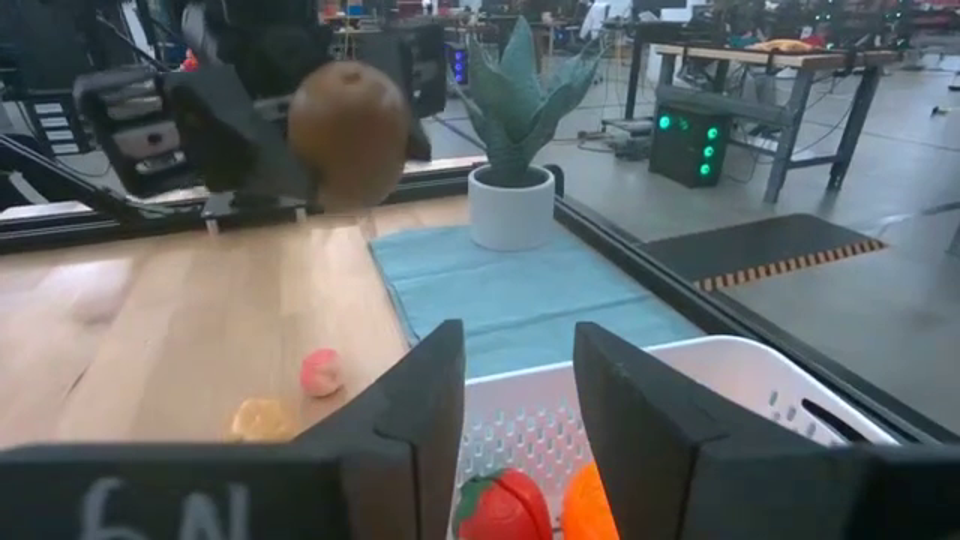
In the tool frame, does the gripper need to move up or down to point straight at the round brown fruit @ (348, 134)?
Up.

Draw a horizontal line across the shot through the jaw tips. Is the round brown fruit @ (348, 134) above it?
Yes.

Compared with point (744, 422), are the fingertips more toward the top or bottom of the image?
Top.

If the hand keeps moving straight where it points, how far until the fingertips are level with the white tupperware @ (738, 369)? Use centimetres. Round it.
About 13cm.

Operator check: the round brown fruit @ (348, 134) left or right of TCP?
Left.

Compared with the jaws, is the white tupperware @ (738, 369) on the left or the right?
Right.

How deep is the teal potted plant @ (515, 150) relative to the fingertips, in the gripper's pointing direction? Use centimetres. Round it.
About 44cm.

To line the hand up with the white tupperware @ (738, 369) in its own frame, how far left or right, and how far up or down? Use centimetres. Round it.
Right 13cm, then down 9cm.

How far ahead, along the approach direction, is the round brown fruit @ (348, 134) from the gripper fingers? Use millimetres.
About 109mm.

